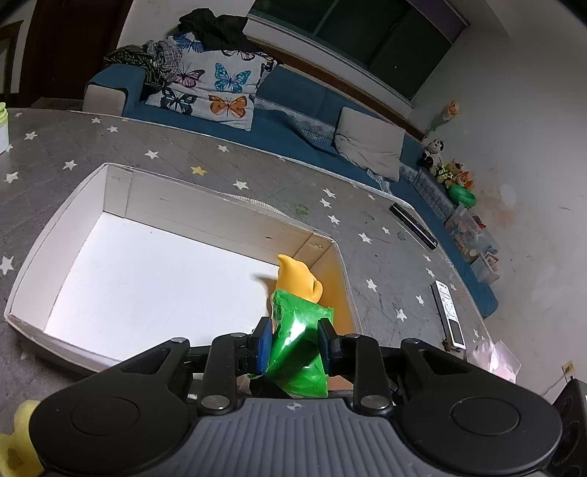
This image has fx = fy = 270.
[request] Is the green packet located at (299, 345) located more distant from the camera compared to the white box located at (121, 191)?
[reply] no
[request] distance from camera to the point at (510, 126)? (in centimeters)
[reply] I'd estimate 157.4 cm.
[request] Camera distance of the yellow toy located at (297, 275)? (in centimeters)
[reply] Estimated at 28.6 cm.
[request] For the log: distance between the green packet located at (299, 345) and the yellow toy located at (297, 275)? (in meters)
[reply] Estimated: 0.142 m.
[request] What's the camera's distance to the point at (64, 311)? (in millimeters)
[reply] 172 mm.
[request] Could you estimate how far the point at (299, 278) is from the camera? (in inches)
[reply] That's 11.2 in.
